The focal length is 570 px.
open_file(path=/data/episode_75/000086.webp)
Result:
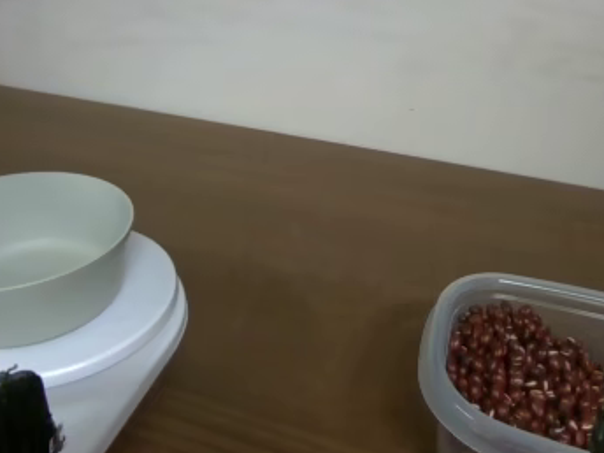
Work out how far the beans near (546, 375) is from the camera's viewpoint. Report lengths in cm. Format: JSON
{"answer_cm": 26.8}
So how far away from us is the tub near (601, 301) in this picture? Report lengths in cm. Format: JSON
{"answer_cm": 29.4}
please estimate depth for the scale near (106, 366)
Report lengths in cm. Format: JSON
{"answer_cm": 30.1}
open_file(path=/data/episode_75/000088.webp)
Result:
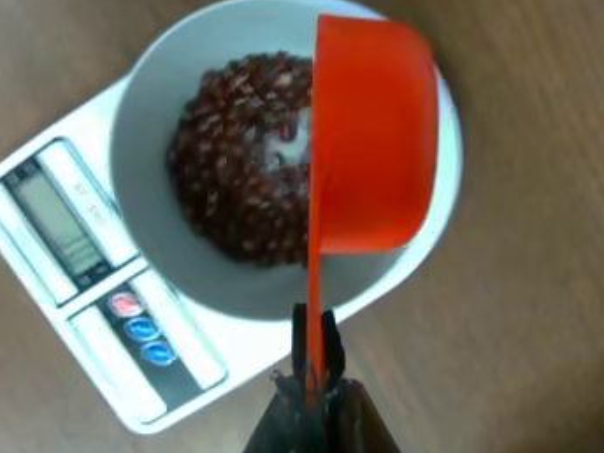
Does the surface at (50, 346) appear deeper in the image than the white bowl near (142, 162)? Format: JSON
{"answer": true}
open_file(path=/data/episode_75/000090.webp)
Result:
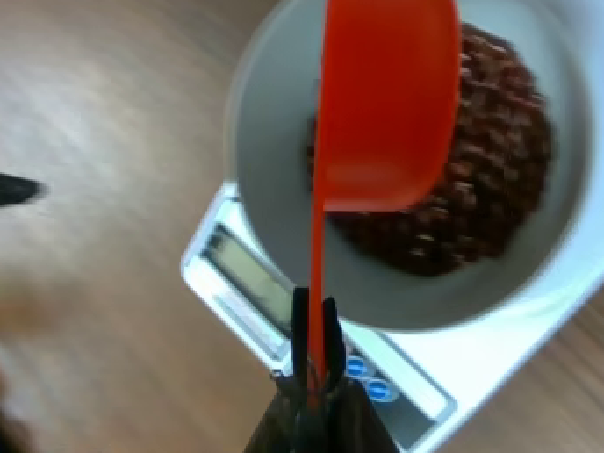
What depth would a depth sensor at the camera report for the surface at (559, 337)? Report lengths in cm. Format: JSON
{"answer_cm": 24.2}
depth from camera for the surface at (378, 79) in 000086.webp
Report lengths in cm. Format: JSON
{"answer_cm": 59.2}
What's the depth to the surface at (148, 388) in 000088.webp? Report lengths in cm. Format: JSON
{"answer_cm": 29.2}
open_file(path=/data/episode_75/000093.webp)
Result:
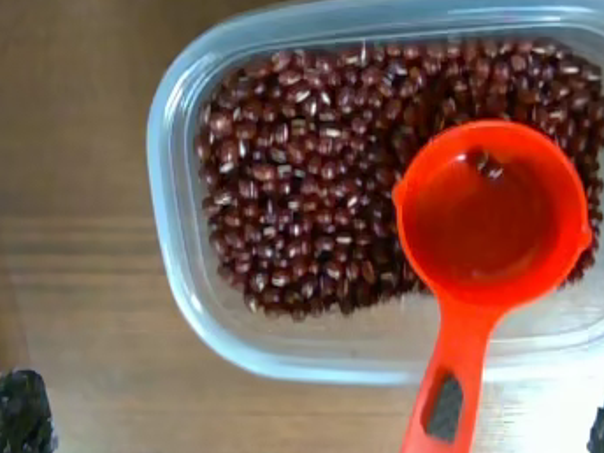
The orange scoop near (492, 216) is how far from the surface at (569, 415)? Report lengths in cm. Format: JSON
{"answer_cm": 12.8}
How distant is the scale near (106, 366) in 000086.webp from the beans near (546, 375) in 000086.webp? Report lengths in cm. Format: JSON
{"answer_cm": 21.9}
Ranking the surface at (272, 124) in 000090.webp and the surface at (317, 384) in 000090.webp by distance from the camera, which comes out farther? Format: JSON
{"answer": "surface at (272, 124) in 000090.webp"}
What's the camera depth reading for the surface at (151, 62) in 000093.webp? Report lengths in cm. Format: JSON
{"answer_cm": 24.3}
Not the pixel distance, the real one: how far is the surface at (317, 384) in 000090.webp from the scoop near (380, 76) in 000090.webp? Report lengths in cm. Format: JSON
{"answer_cm": 4.7}
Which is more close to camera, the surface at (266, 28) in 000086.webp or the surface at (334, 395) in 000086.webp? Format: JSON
{"answer": "surface at (334, 395) in 000086.webp"}
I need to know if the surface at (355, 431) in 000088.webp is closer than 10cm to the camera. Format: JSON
{"answer": true}
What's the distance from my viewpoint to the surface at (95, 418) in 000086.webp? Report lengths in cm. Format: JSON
{"answer_cm": 28.5}
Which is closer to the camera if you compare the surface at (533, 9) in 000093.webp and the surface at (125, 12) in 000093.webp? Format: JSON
{"answer": "surface at (533, 9) in 000093.webp"}
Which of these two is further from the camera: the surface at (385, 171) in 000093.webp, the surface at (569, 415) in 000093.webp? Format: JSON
{"answer": "surface at (569, 415) in 000093.webp"}
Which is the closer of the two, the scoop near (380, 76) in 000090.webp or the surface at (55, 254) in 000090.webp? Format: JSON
{"answer": "scoop near (380, 76) in 000090.webp"}
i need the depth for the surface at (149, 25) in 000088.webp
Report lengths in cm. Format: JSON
{"answer_cm": 28.6}
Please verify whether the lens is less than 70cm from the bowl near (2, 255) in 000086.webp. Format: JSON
{"answer": true}
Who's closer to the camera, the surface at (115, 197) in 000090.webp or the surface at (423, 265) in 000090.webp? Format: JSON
{"answer": "surface at (423, 265) in 000090.webp"}
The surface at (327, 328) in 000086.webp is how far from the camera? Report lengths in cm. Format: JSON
{"answer_cm": 37.9}
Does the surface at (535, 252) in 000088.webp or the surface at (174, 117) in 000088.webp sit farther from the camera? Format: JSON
{"answer": "surface at (535, 252) in 000088.webp"}
